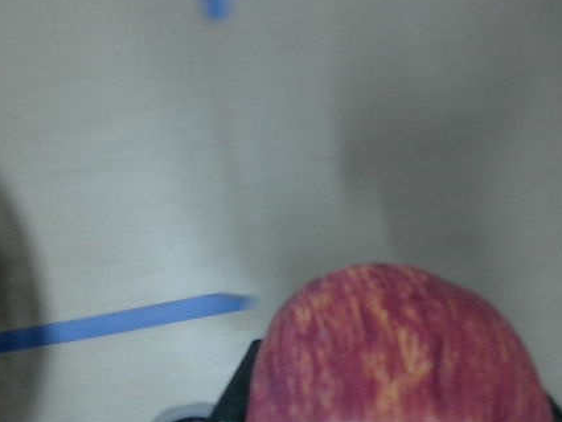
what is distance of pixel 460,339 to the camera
0.108 meters
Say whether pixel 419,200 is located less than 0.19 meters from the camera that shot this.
no
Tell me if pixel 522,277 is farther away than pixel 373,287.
yes
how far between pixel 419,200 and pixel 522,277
0.054 meters
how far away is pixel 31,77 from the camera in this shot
0.269 meters
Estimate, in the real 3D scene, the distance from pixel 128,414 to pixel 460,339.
0.227 meters
